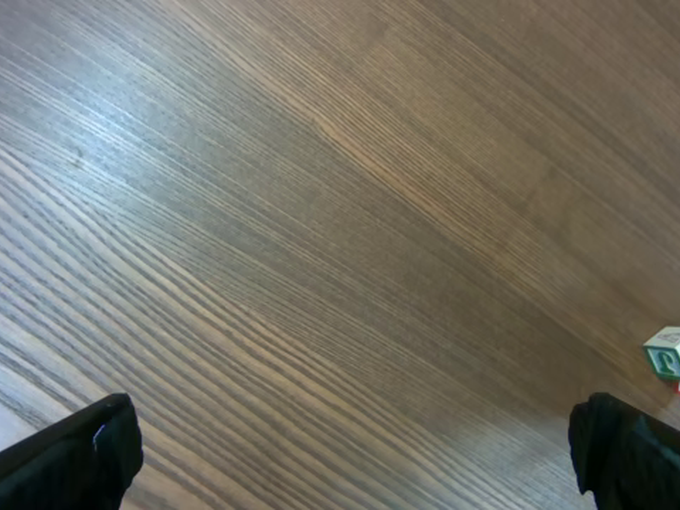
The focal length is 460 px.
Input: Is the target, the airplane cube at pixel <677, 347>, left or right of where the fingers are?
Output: right
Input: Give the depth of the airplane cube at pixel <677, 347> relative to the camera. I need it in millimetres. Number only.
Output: 344
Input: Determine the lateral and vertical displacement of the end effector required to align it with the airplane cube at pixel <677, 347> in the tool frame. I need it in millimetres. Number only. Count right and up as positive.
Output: (238, -141)
